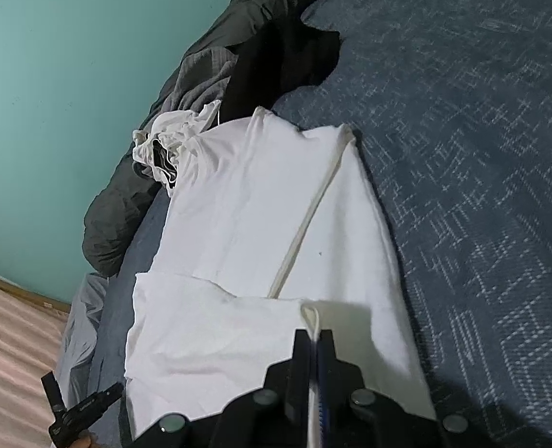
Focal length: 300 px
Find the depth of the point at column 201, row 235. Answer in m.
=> around 0.370 meters
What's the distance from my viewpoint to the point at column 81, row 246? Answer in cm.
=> around 145.3 centimeters
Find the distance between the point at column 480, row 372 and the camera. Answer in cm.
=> around 7.5 centimeters
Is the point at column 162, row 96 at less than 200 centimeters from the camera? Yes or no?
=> yes
